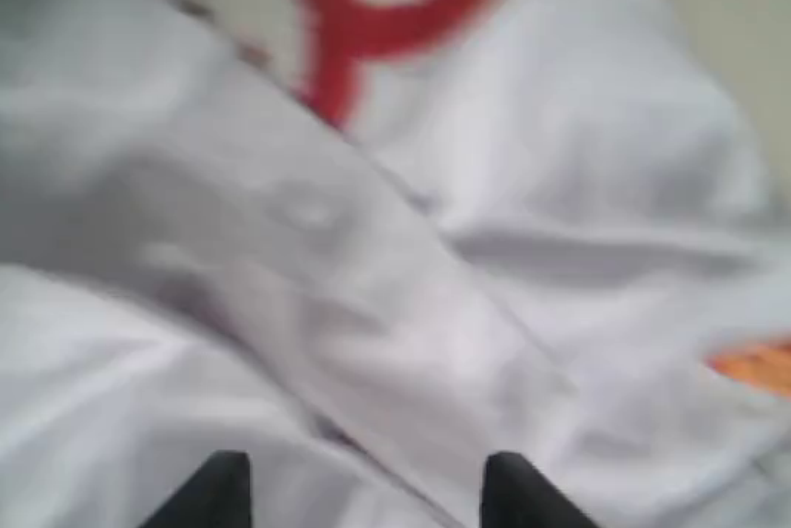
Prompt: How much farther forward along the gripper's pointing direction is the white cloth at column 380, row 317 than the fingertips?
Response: 2.9 inches

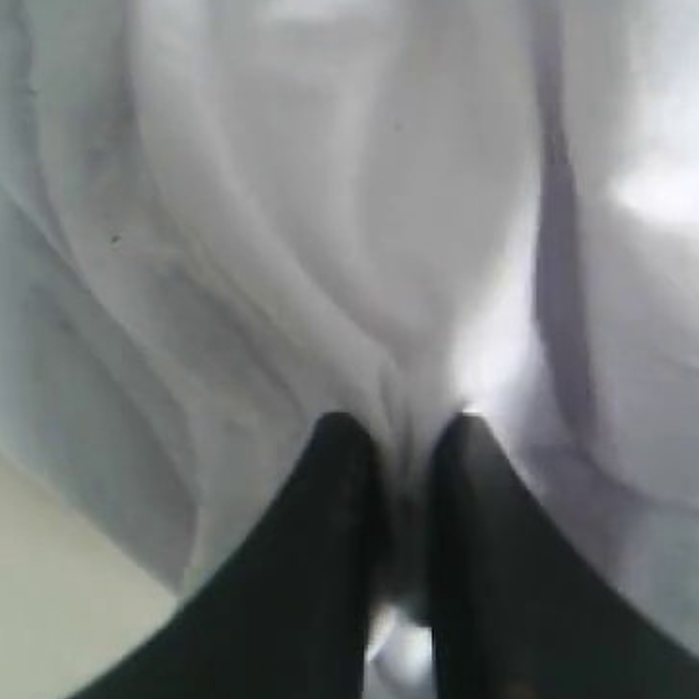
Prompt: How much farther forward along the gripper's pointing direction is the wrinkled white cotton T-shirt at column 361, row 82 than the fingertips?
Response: 1.5 inches

